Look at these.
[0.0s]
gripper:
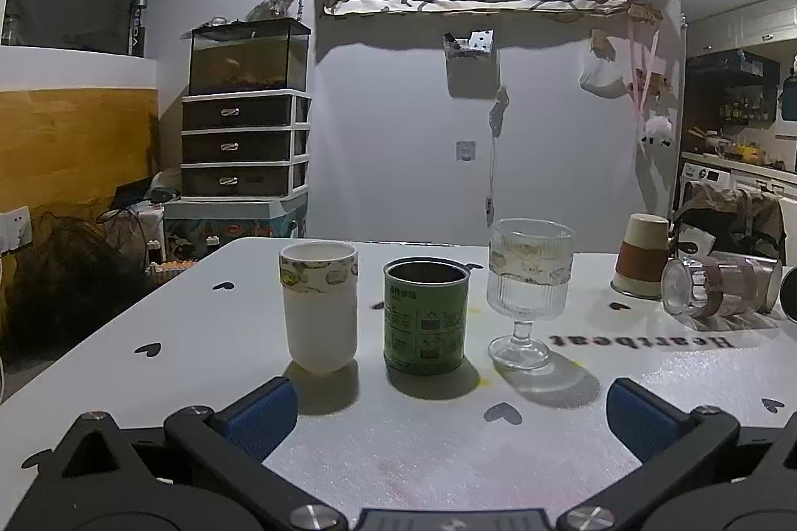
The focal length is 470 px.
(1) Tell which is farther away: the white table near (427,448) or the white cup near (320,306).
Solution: The white cup is the more distant one.
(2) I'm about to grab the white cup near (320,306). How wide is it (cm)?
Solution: Around 6.0 centimeters across.
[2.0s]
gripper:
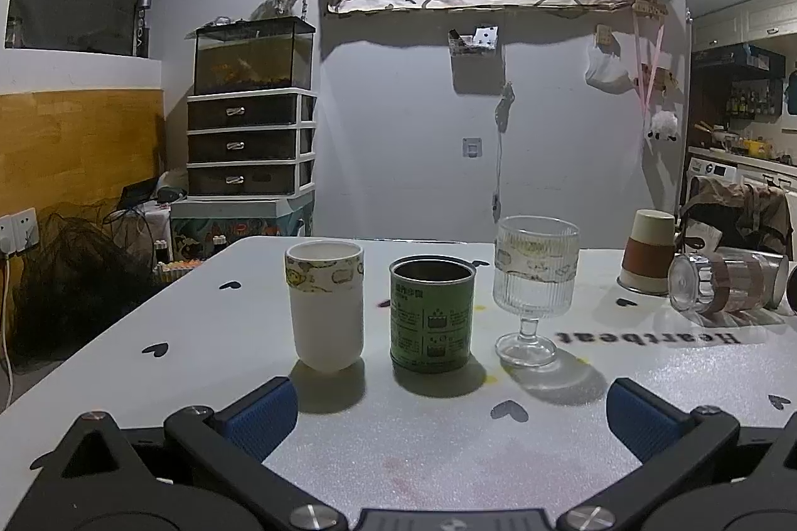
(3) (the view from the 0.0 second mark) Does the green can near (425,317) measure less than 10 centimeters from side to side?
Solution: yes
